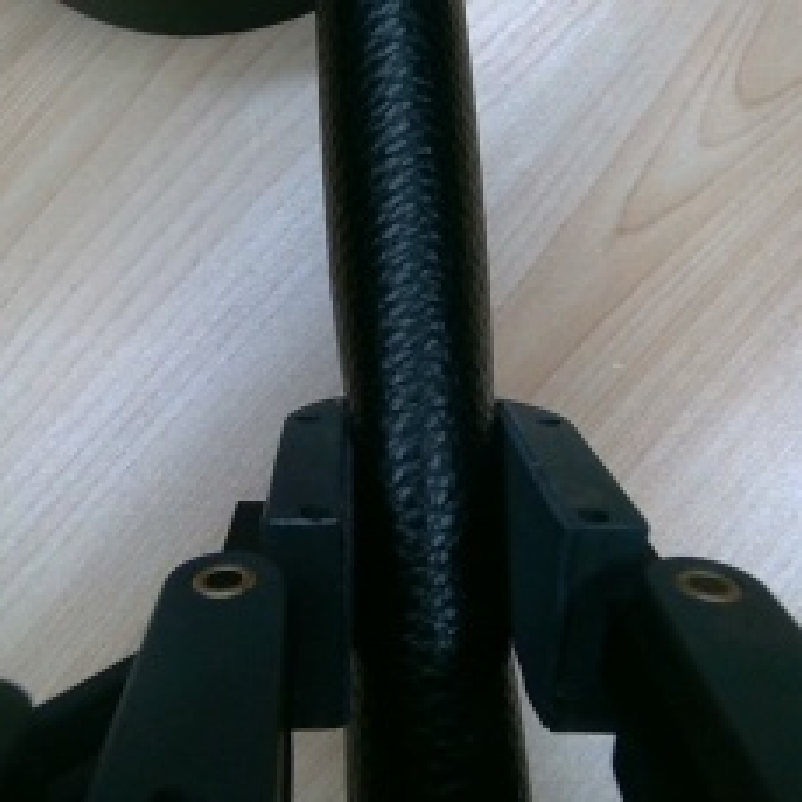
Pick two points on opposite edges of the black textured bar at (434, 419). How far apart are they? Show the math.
Real span ≈ 1.8 cm
Edge pixels: (352, 422), (492, 417)
Span in the image = sqrt((492 - 352)^2 + (422 - 417)^2) = 140 px
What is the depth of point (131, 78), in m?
0.20
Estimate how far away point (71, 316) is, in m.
0.19
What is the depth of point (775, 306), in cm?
17.8
